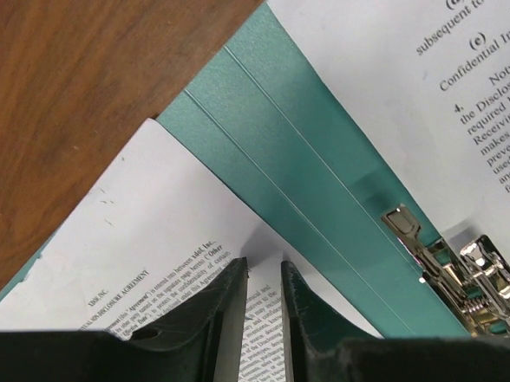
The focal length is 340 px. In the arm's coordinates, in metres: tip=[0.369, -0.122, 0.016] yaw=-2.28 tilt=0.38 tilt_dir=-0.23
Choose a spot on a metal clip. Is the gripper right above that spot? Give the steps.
Metal clip: pixel (476, 283)
Where the gripper would land: (263, 266)
Gap right in the image ≈ 0.083 m
Gap up in the image ≈ 0.011 m (measured in the arm's xy plane; from this camera angle, the point appears below the landing spot)
Image right, in the arm's axes = (cos(yaw), sin(yaw)) = (cos(-2.28), sin(-2.28)) = (-0.651, -0.759)
Image up, in the arm's axes = (-sin(yaw), cos(yaw)) = (0.759, -0.651)
Move = gap right · image right + gap up · image up = 0.083 · (-0.651, -0.759) + 0.011 · (0.759, -0.651) = (-0.046, -0.070) m
New position = tip + move = (0.369, -0.122) + (-0.046, -0.070) = (0.323, -0.192) m
Distance to move = √((-0.046)² + (-0.070)²) = 0.084 m
Lined up (within 0.02 m)? 0.084 ≥ 0.02, so no
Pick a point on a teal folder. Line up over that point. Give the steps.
Teal folder: pixel (256, 116)
Where the gripper would land: (263, 266)
Gap right in the image ≈ -0.001 m
Gap up in the image ≈ 0.066 m
Image right, in the arm's axes = (cos(yaw), sin(yaw)) = (cos(-2.28), sin(-2.28)) = (-0.651, -0.759)
Image up, in the arm's axes = (-sin(yaw), cos(yaw)) = (0.759, -0.651)
Move = gap right · image right + gap up · image up = -0.001 · (-0.651, -0.759) + 0.066 · (0.759, -0.651) = (0.051, -0.042) m
New position = tip + move = (0.369, -0.122) + (0.051, -0.042) = (0.420, -0.164) m
Distance to move = √(0.051² + (-0.042)²) = 0.066 m
Lined up before moving (within 0.02 m)? 0.066 ≥ 0.02, so no
